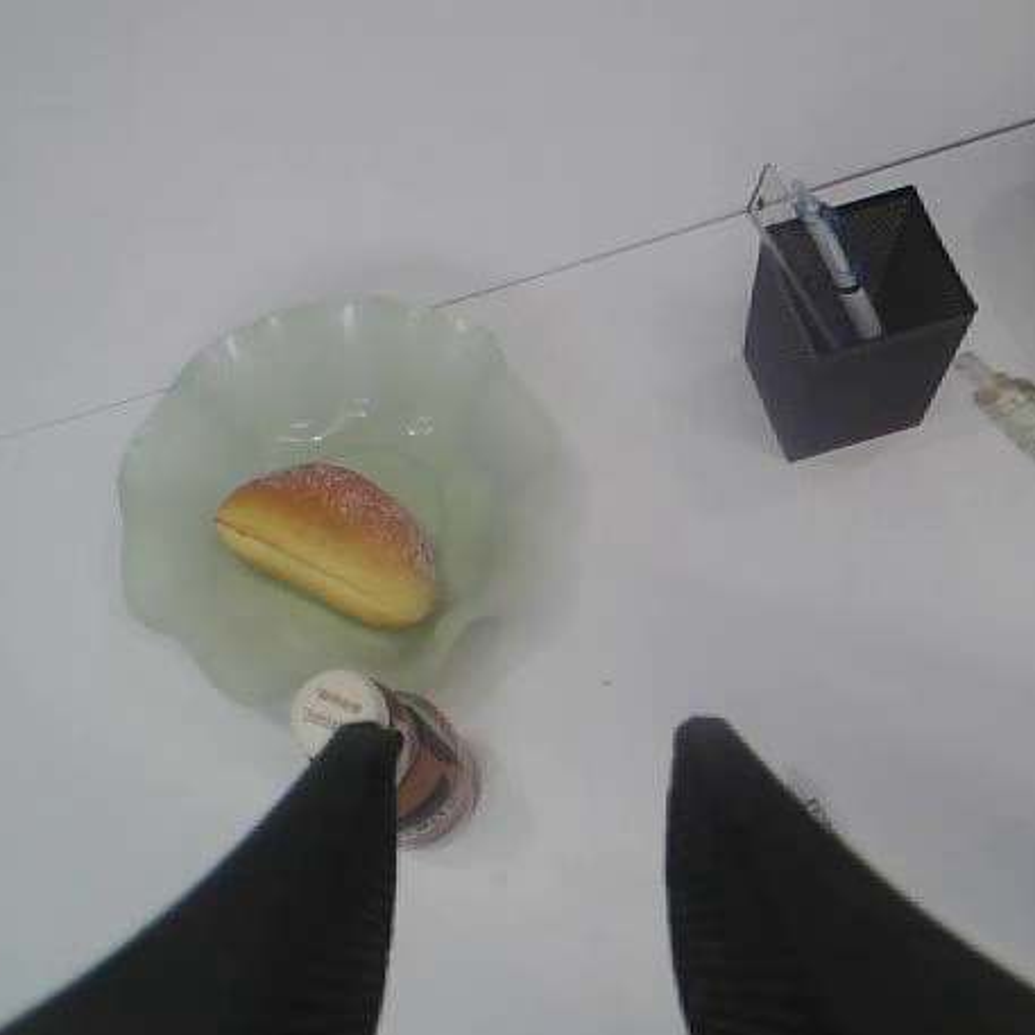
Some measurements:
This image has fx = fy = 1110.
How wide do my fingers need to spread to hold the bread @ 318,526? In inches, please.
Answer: Around 2 inches, I'd say.
